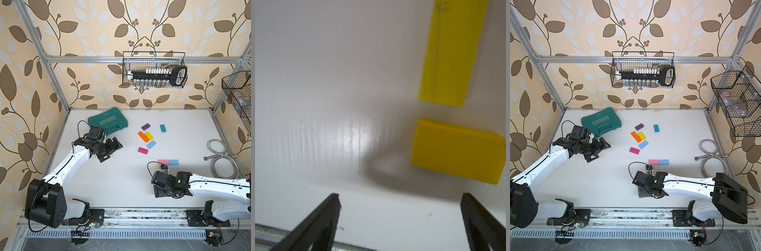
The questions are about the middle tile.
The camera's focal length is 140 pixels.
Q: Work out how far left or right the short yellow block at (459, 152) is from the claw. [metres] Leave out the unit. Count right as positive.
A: 0.042
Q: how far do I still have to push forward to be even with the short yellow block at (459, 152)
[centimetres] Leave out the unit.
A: 1.6
